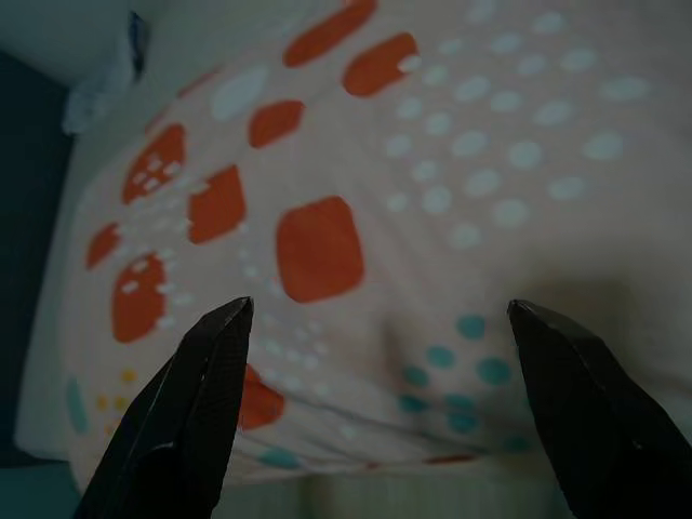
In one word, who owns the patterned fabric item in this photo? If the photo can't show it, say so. Unknown
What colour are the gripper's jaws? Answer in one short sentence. The gripper's jaws are black.
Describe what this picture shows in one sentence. In a dimly lit scene, two black gripper jaws reach toward a pale pillow-like fabric item patterned with orange-red patches and with white, teal and yellow spots.
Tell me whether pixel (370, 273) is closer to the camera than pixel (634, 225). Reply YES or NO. NO
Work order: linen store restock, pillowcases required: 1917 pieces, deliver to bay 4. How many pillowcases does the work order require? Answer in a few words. 1917 pieces
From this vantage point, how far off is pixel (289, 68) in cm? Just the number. 31.0
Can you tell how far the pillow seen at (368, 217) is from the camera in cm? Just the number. 22.9
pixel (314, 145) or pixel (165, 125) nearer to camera pixel (314, 145)
